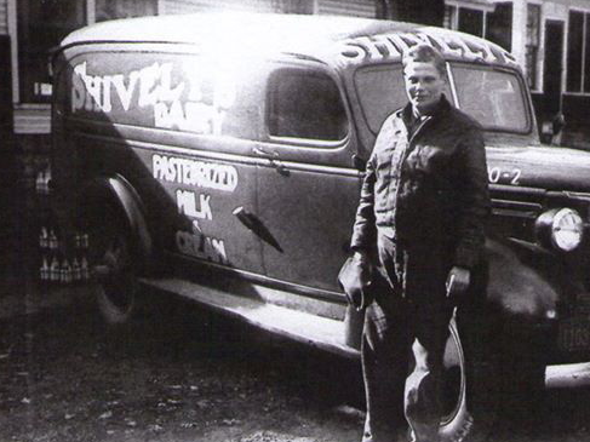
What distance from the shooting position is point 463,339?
4.51 m

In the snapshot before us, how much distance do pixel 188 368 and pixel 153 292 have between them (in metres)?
0.76

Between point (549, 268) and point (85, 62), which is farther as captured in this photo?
point (85, 62)

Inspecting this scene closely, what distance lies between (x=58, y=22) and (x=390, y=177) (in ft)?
25.1

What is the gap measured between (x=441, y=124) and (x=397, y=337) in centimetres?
101

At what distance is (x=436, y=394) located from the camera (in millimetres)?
4153

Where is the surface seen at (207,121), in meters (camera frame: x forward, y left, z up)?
(6.22, 0.59, 0.68)

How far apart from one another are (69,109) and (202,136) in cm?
197

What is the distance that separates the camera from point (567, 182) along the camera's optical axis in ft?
15.3

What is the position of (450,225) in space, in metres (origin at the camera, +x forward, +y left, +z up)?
(4.03, -0.69, -0.02)

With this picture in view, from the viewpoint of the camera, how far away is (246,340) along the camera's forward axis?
6.93m

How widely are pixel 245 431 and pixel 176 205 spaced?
6.80 feet

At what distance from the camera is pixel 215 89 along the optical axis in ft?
20.2

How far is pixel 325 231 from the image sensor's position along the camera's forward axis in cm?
541

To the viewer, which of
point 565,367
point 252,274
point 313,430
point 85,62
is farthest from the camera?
point 85,62

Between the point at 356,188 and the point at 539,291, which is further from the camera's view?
the point at 356,188

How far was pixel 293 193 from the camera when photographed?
18.3ft

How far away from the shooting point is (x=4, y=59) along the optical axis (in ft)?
33.2

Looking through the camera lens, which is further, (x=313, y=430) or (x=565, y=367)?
(x=313, y=430)

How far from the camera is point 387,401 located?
4315 mm

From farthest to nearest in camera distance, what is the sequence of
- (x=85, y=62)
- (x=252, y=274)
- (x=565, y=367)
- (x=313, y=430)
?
(x=85, y=62) > (x=252, y=274) > (x=313, y=430) > (x=565, y=367)

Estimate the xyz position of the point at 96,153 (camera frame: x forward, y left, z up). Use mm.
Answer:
(7372, 1592, 545)

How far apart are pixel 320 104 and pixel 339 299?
1179mm
